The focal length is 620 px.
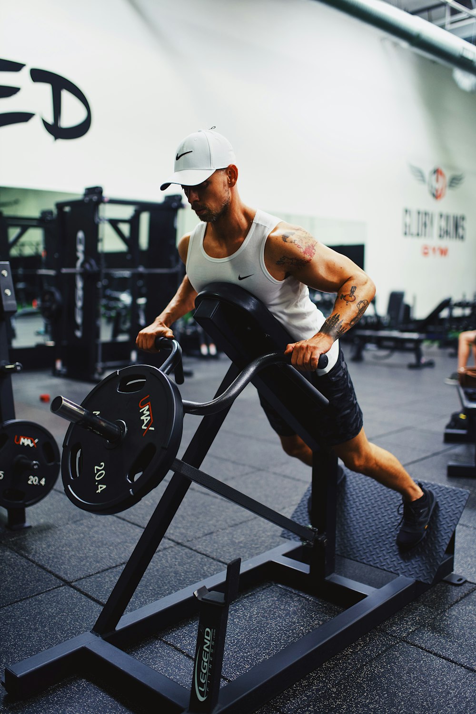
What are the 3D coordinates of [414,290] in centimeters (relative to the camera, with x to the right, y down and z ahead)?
(307, -116, 1085)

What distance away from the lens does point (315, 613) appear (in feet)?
6.40

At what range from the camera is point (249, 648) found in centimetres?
175

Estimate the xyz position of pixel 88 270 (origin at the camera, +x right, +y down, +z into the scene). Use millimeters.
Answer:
(-1342, -777, 5605)

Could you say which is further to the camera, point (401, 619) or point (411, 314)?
point (411, 314)

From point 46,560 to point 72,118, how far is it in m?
5.24

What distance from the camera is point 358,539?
2242mm

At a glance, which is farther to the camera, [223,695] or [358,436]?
[358,436]

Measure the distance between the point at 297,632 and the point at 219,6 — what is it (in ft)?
25.1

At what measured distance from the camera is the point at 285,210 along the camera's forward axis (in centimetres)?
852

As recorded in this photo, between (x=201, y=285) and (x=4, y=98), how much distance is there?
16.4ft

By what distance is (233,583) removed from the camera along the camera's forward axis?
52.6 inches

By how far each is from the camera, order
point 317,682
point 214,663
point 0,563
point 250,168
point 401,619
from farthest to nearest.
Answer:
point 250,168 > point 0,563 > point 401,619 > point 317,682 > point 214,663

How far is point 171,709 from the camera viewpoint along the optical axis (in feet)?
4.63

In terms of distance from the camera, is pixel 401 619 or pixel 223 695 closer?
pixel 223 695

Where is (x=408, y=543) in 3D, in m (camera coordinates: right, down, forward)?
(0.58, 0.63, 2.12)

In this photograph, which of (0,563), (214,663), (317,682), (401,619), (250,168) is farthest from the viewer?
(250,168)

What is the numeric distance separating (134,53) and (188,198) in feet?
19.7

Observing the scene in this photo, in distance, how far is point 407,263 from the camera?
419 inches

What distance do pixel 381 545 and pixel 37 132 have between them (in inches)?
212

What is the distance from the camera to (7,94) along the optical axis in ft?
19.0

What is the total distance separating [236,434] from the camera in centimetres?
419

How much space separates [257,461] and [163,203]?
317 centimetres
